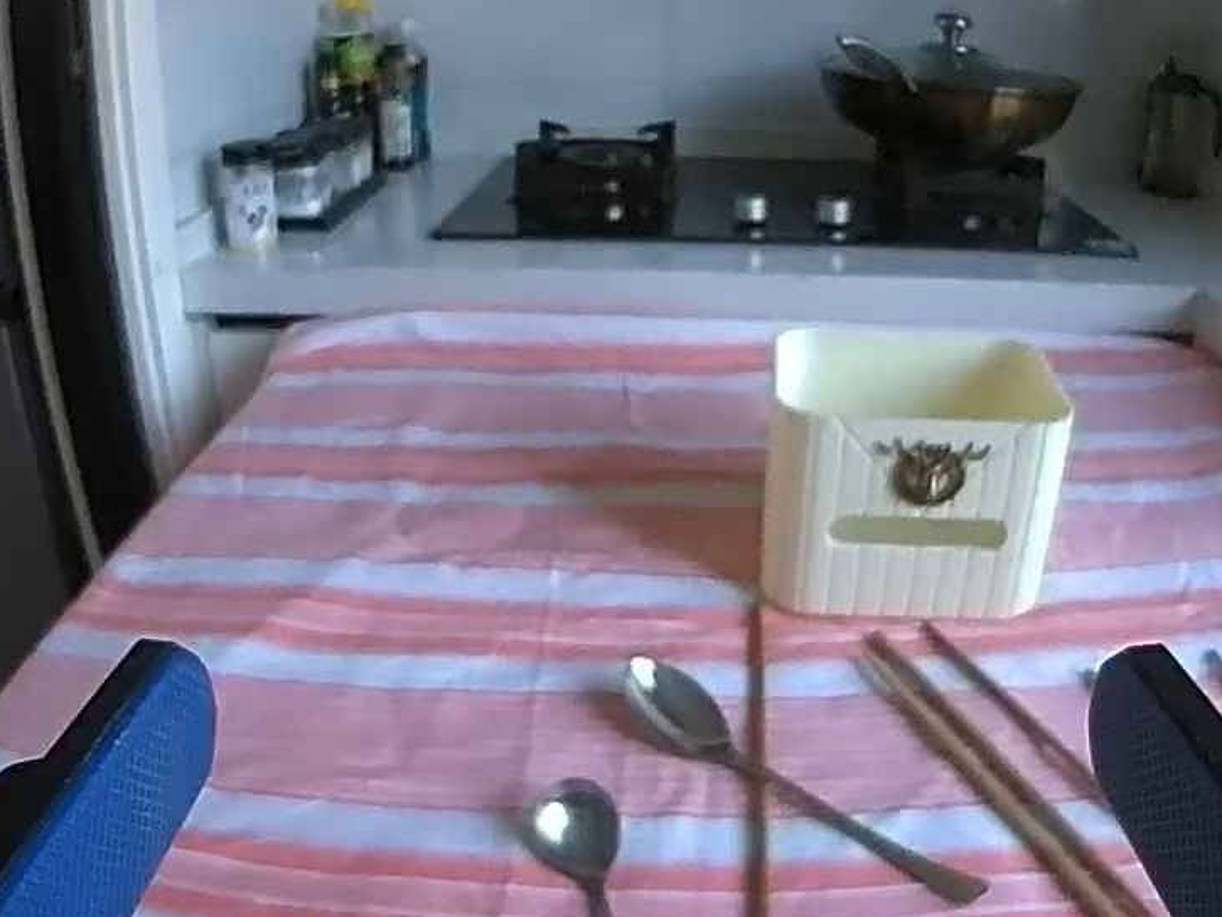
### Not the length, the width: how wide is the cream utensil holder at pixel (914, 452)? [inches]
6.3

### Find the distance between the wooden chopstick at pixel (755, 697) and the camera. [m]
0.501

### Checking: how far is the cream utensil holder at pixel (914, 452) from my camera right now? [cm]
52.0

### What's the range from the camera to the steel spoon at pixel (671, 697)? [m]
0.483

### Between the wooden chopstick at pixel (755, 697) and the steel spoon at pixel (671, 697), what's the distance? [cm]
4.7

